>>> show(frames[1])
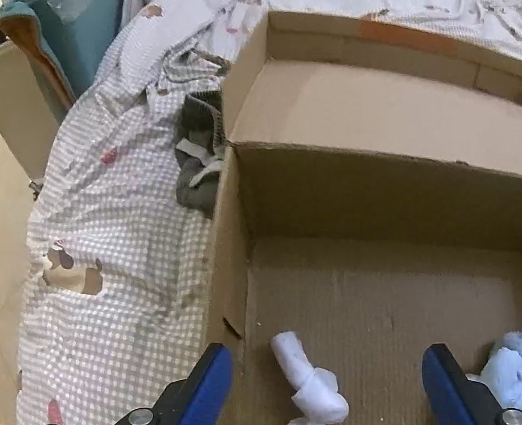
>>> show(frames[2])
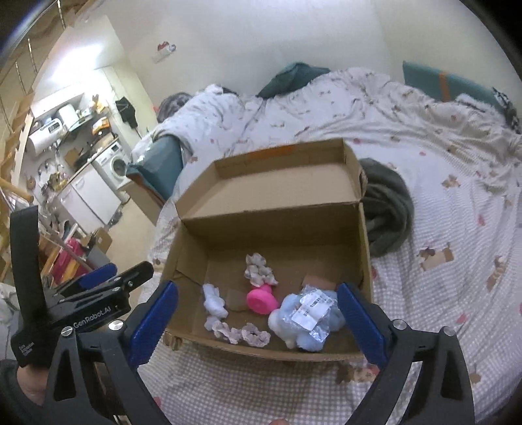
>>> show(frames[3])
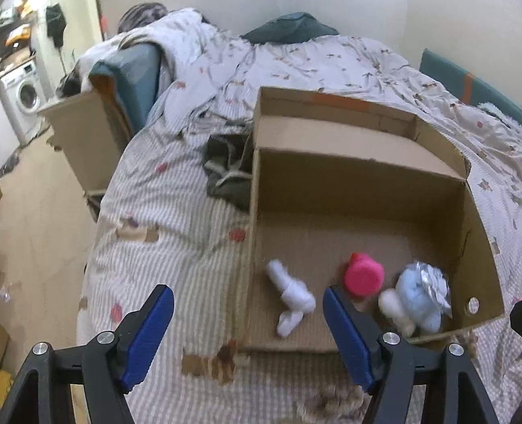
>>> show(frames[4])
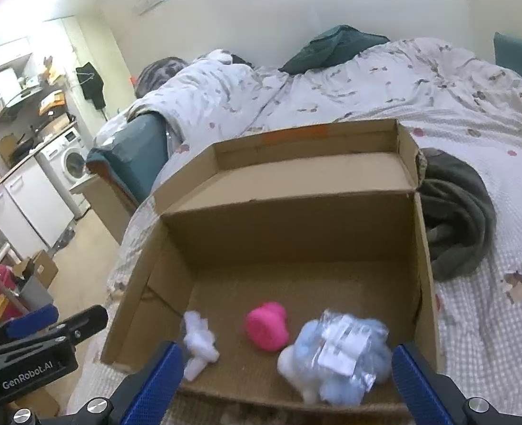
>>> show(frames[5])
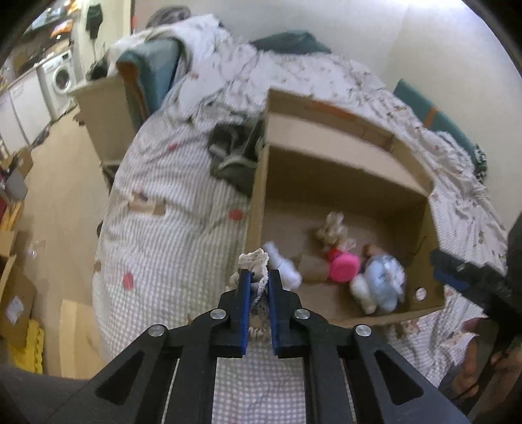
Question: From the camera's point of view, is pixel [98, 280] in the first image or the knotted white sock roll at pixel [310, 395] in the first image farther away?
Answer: Looks like pixel [98, 280] in the first image.

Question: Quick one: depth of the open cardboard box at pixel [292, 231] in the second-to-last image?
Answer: I'd estimate 0.312 meters.

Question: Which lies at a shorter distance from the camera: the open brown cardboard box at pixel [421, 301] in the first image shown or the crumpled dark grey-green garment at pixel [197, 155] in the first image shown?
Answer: The open brown cardboard box is nearer the lens.

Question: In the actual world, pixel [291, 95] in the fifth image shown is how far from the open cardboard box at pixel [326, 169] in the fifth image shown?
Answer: That's roughly 0.190 meters.

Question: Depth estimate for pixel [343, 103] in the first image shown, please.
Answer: The camera is 0.220 meters from pixel [343, 103] in the first image shown.

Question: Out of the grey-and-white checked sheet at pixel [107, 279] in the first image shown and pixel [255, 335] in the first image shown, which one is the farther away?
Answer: The grey-and-white checked sheet at pixel [107, 279] in the first image shown is farther.

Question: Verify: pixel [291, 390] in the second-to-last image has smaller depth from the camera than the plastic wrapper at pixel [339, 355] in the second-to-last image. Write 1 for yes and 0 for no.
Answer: 0

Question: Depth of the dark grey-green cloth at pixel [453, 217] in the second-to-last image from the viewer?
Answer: The depth is 0.284 meters.

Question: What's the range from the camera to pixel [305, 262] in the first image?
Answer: Depth: 0.253 meters.

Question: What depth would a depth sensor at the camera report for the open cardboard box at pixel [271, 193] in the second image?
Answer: Around 0.315 meters.

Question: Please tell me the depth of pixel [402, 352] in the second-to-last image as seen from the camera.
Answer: Maybe 0.090 meters.

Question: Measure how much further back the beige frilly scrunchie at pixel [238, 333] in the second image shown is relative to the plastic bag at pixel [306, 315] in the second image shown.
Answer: The beige frilly scrunchie at pixel [238, 333] in the second image shown sits 0.047 meters further back.

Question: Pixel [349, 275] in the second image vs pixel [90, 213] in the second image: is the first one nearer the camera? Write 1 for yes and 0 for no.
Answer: 1

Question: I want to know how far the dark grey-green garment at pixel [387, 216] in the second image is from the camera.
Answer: Depth: 0.283 meters.

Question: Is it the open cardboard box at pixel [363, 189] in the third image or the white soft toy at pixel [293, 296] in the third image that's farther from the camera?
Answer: I'd go with the open cardboard box.

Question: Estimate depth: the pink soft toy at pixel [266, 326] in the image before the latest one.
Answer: 0.263 meters from the camera.

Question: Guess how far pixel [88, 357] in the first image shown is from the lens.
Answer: Roughly 0.241 meters.

